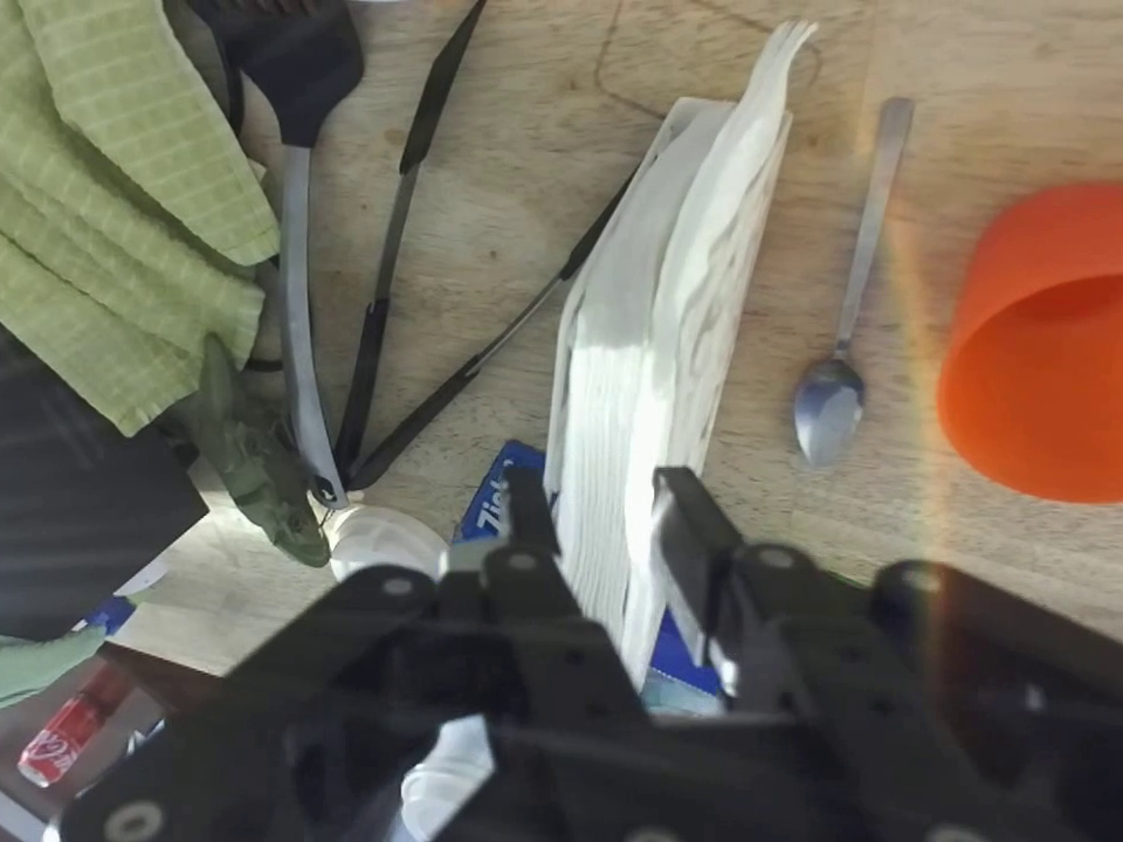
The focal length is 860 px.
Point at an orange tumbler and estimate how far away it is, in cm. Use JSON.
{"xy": [1067, 241], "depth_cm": 24.0}
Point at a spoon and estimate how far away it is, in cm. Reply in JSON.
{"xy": [829, 400], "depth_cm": 35.0}
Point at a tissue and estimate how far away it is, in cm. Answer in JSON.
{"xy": [624, 385], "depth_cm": 19.2}
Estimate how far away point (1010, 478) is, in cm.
26.1
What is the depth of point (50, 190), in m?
0.389
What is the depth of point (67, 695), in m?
1.383
